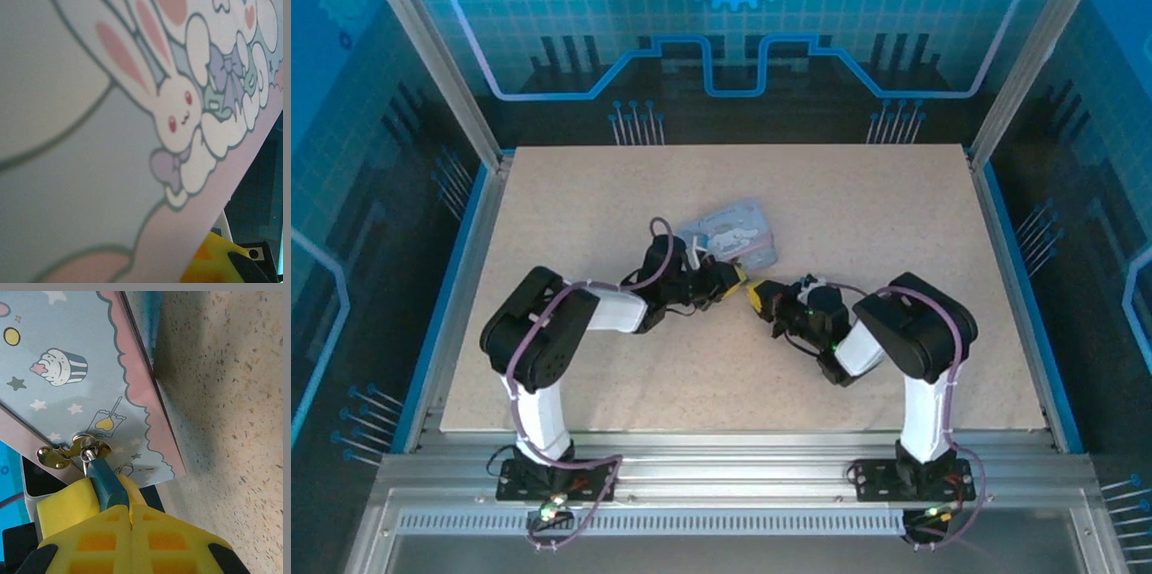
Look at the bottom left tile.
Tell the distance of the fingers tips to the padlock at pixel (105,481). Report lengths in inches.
Roughly 0.7 inches.
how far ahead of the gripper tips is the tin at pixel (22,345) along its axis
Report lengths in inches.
It's 0.6 inches.
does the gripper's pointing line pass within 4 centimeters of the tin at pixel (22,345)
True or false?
false
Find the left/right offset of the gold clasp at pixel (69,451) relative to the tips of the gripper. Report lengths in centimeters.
For the gold clasp at pixel (69,451): 3.2 centimeters left.
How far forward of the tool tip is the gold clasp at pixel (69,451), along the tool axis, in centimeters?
Roughly 3.6 centimeters.
